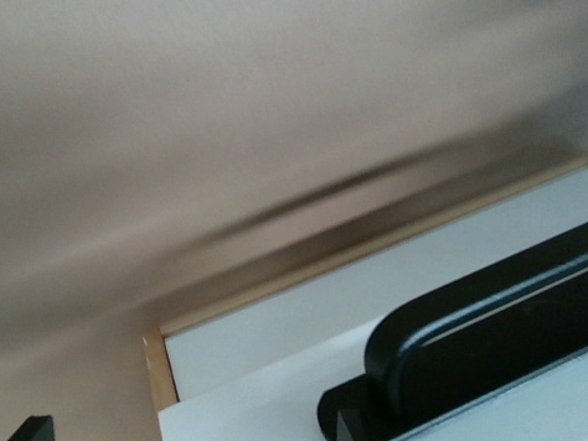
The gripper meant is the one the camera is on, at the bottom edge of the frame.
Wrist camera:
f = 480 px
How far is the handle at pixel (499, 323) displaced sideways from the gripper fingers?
Right: 10.9 cm
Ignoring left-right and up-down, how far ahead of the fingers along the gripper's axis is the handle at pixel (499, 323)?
1.3 cm
